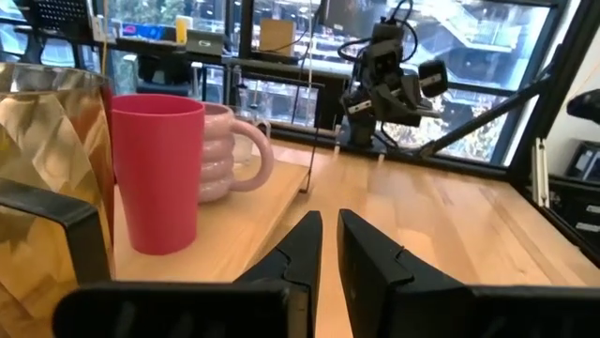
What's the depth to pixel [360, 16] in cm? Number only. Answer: 106
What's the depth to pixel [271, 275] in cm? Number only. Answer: 6
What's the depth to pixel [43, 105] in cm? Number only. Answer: 13
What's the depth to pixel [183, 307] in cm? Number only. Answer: 4
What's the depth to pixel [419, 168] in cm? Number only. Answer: 73
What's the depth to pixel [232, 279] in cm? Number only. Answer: 26
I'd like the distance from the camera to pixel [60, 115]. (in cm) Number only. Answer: 13
